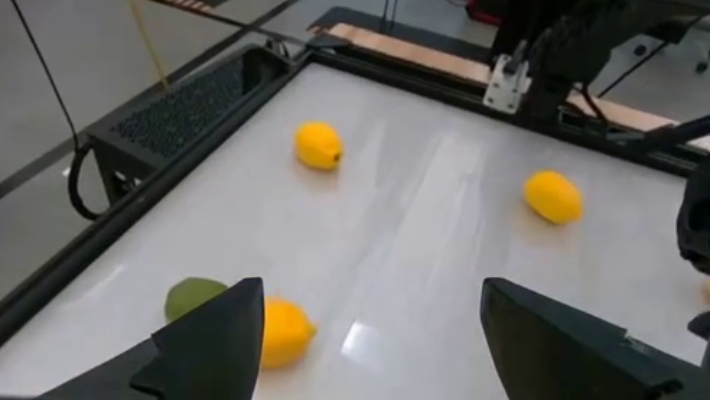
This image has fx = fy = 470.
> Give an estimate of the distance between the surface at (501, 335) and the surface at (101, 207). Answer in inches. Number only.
63.4
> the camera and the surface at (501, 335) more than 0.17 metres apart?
no
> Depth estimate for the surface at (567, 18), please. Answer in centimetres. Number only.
59.3
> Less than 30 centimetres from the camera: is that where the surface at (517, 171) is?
no
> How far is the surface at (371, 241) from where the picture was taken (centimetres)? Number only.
49.2
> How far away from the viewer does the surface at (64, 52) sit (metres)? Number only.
2.248
